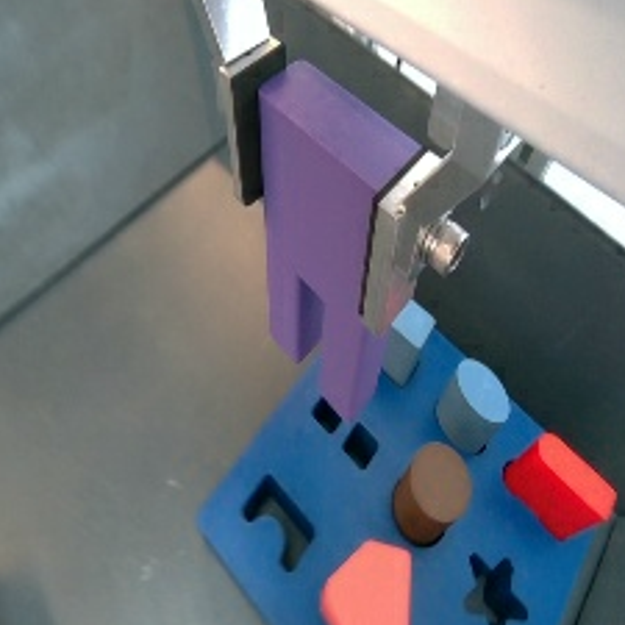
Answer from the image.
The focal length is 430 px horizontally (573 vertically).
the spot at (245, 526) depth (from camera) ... 0.315 m
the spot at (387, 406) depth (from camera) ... 0.362 m
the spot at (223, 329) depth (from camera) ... 0.437 m
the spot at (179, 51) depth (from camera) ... 0.506 m
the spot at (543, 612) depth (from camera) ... 0.306 m
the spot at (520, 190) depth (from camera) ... 0.353 m
